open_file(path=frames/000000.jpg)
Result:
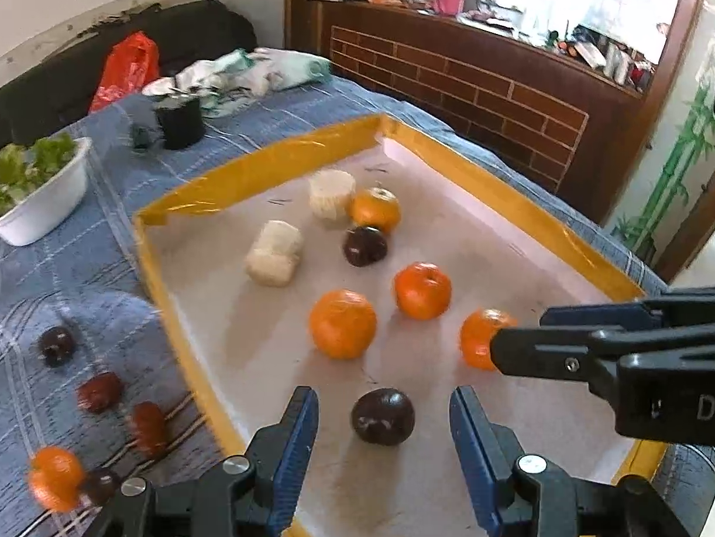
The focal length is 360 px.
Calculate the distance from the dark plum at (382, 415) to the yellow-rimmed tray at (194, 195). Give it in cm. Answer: 20.2
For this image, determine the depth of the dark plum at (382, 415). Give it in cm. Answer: 15.9
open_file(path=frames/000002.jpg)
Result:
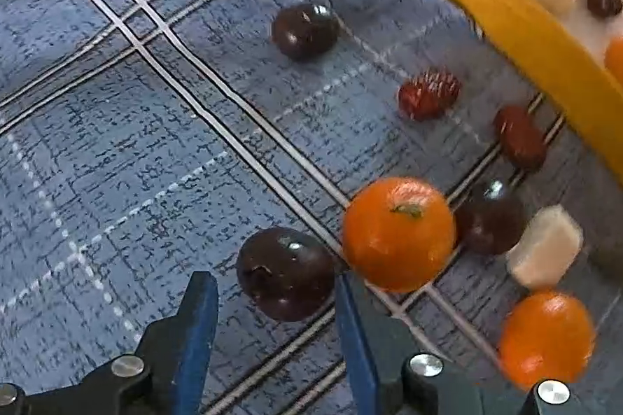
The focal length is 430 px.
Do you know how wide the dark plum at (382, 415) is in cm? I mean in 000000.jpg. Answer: 3.0
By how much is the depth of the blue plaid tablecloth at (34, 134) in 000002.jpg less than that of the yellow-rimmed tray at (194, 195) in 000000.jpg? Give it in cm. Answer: 6.9
